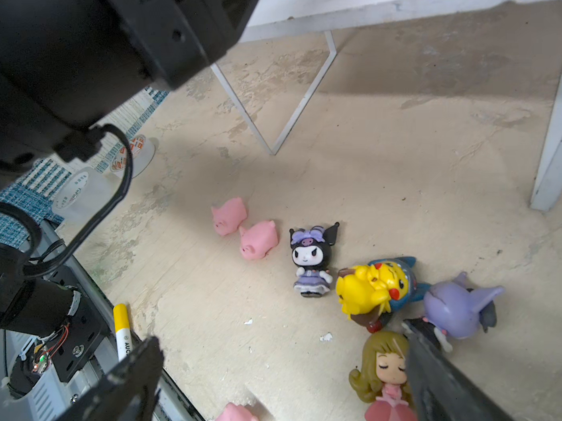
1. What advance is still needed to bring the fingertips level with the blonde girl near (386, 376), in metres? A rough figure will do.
0.04 metres
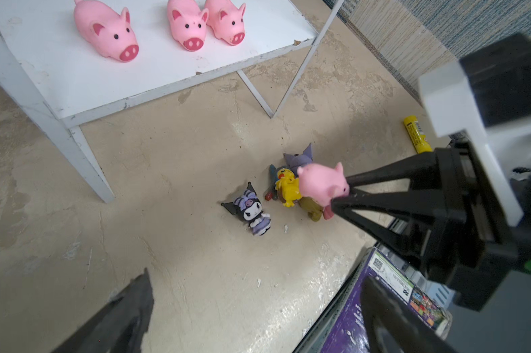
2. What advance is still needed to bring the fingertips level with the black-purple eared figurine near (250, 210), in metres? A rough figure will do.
0.18 metres
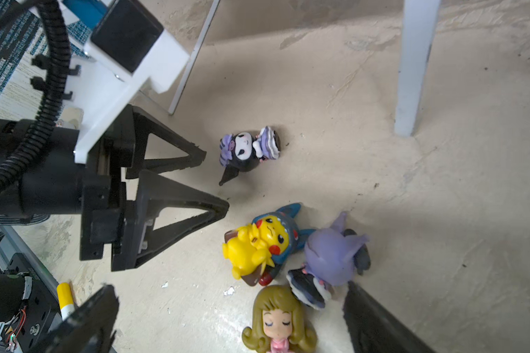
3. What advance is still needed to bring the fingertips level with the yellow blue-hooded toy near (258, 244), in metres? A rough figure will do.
0.07 metres
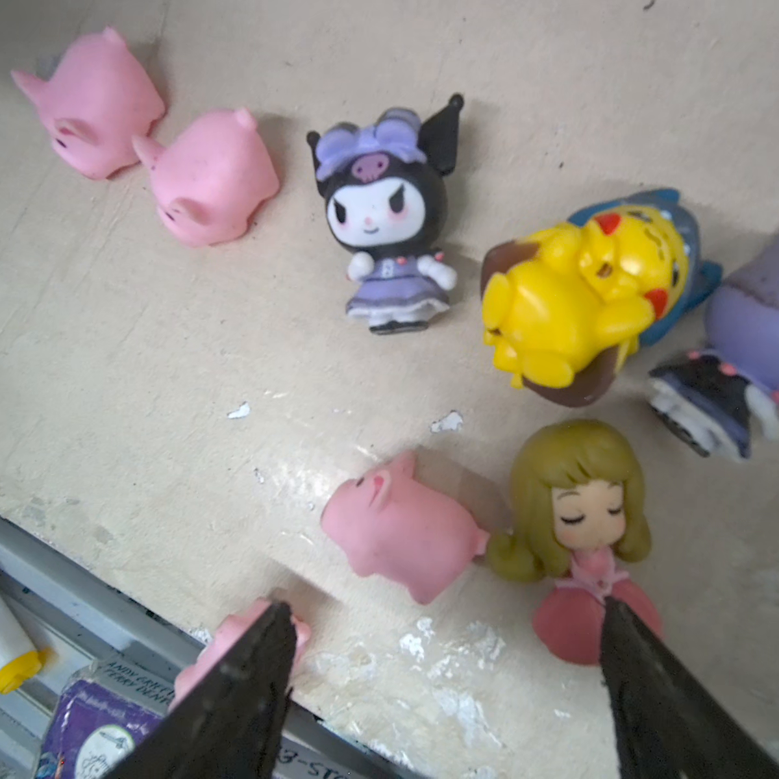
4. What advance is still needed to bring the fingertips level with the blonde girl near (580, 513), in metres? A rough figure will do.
0.02 metres
